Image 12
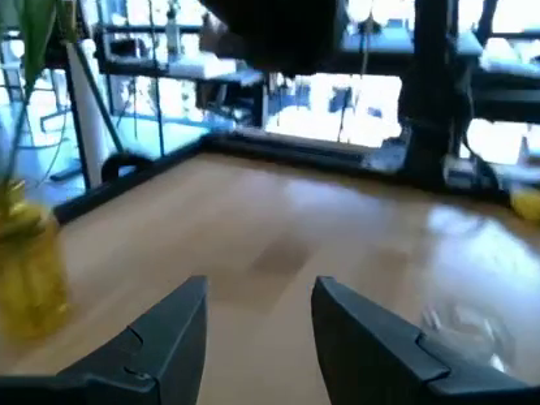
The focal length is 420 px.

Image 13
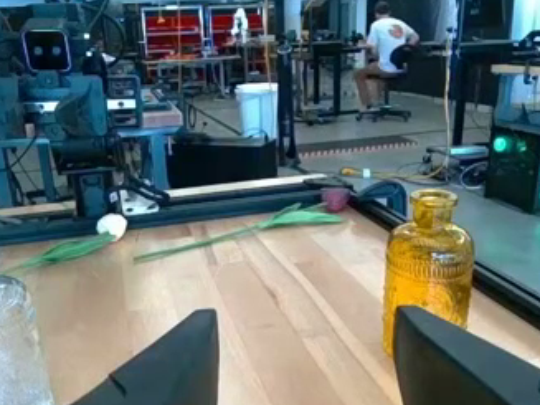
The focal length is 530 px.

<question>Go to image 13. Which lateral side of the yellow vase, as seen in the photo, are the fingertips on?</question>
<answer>left</answer>
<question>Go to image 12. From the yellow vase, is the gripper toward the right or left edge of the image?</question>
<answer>right</answer>
